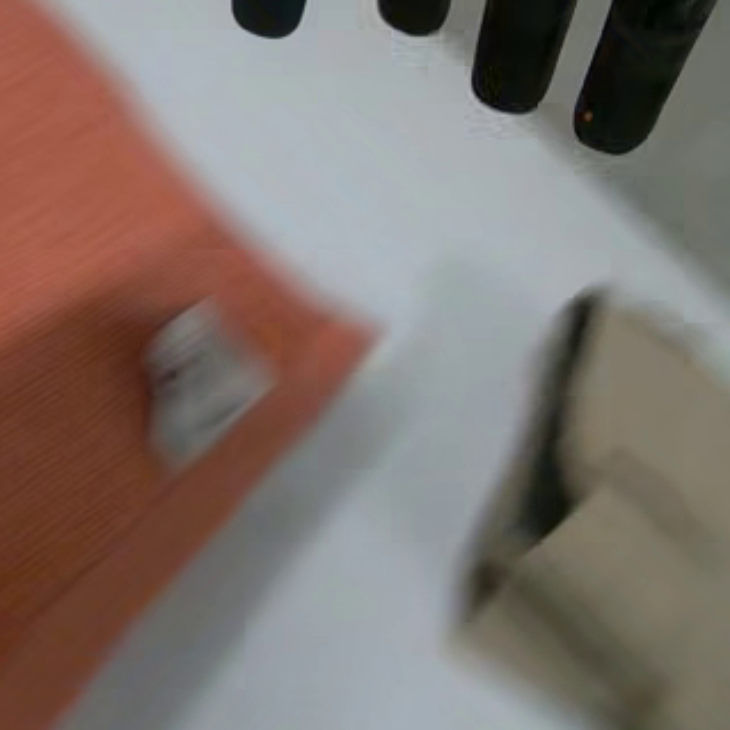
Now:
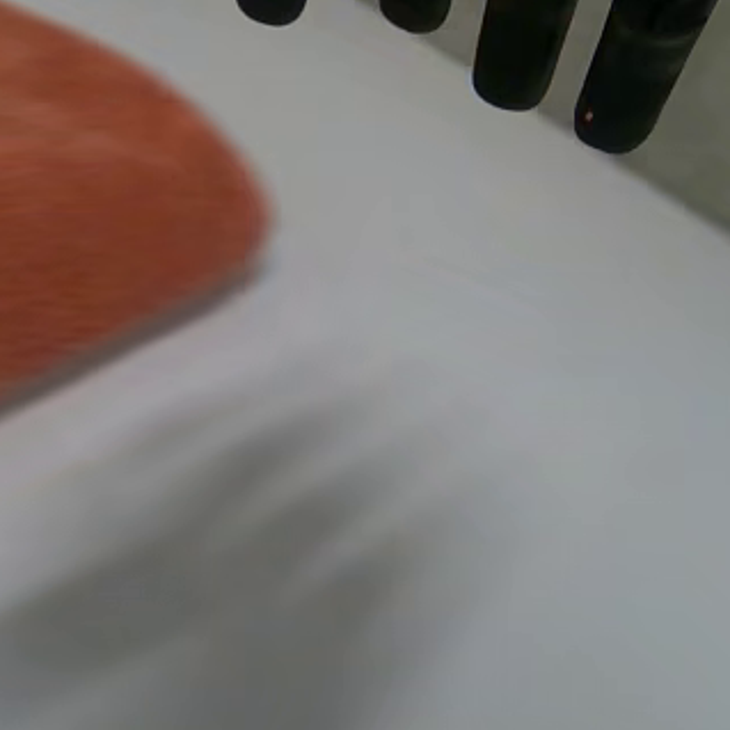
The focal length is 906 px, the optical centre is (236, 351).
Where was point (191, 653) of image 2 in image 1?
out of view
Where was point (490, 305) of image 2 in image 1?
out of view
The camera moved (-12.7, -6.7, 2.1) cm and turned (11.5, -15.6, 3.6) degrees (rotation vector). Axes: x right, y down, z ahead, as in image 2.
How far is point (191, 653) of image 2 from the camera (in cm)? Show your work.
In image 1: out of view, so can't triangulate
Depth by eye ≈ 21.7 cm
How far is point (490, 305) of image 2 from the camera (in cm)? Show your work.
In image 1: out of view, so can't triangulate
Depth by eye ≈ 40.7 cm
